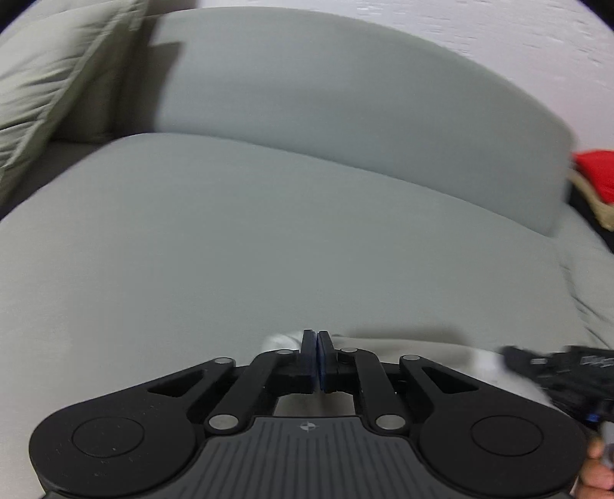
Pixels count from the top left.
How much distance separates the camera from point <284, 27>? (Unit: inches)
About 13.2 in
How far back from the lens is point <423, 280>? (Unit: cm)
About 21.9 cm
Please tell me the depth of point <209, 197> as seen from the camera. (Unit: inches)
About 10.0 in
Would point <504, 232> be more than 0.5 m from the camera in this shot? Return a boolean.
False
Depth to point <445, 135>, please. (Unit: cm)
About 36.6 cm
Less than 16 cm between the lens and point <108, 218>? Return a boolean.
False
